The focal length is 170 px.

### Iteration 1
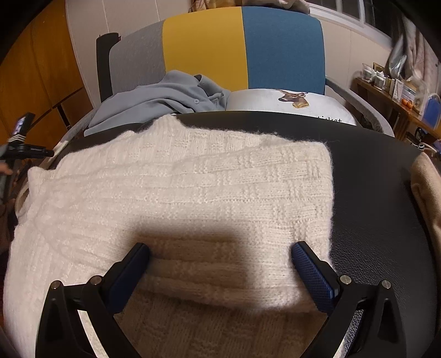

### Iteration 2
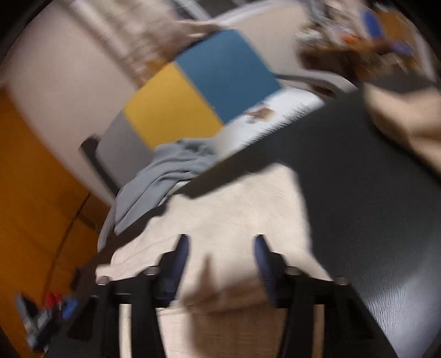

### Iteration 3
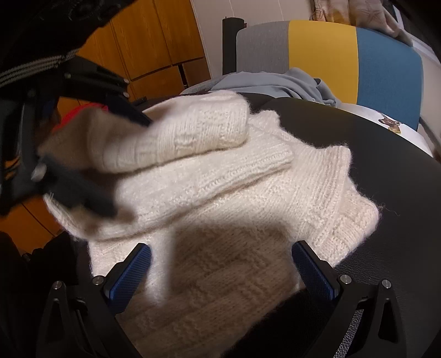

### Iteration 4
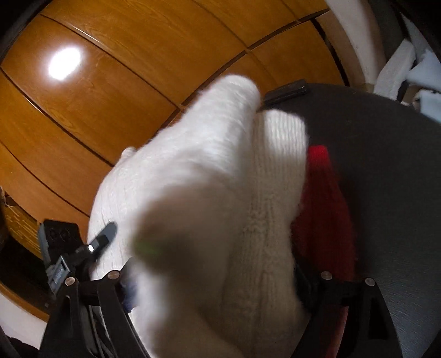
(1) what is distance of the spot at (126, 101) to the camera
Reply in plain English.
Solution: The distance from the camera to the spot at (126, 101) is 48.9cm.
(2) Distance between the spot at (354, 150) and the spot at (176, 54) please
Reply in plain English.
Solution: In the real scene, the spot at (354, 150) and the spot at (176, 54) are separated by 59.9cm, point to point.
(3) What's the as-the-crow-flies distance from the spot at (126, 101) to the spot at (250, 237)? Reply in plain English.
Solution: The straight-line distance between the spot at (126, 101) and the spot at (250, 237) is 65.0cm.
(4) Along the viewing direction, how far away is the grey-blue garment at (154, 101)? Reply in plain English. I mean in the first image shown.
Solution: Seen from the camera, the grey-blue garment at (154, 101) lies at a depth of 49.8cm.
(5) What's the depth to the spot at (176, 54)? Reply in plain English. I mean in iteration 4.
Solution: Along the camera's viewing axis, the spot at (176, 54) is 42.6cm out.
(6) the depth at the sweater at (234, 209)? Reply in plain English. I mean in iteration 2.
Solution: The depth of the sweater at (234, 209) is 22.2cm.
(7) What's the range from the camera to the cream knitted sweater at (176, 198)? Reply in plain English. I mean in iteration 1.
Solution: Looking through the camera, the cream knitted sweater at (176, 198) is about 13.3cm away.
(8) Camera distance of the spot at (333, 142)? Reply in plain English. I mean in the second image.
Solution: The z-distance from the camera to the spot at (333, 142) is 19.8cm.
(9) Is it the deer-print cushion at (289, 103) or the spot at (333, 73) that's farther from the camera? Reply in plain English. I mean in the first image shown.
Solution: Looking at the deer-print cushion at (289, 103) and the spot at (333, 73), the one further back is the spot at (333, 73).
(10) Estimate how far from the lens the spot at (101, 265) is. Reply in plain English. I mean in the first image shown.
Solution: From where the picture was taken, the spot at (101, 265) is about 10.0cm away.
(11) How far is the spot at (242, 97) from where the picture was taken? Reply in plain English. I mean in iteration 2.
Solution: The spot at (242, 97) has a depth from the camera of 69.6cm.
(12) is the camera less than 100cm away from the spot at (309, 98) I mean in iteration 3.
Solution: yes
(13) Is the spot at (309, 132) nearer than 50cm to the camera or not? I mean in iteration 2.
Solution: yes
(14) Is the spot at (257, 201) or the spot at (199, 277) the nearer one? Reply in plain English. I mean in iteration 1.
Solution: From the camera's viewpoint, the closer of the spot at (257, 201) and the spot at (199, 277) is the spot at (199, 277).
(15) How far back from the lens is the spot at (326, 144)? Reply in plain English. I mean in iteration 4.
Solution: The spot at (326, 144) appears at a camera distance of 21.6cm.
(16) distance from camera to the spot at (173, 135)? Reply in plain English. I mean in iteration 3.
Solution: The distance from the camera to the spot at (173, 135) is 13.3cm.
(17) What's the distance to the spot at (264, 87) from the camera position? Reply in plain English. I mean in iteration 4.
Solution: In camera coordinates, the spot at (264, 87) has a depth of 56.8cm.
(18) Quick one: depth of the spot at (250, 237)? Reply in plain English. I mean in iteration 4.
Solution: Along the camera's viewing axis, the spot at (250, 237) is 9.8cm out.
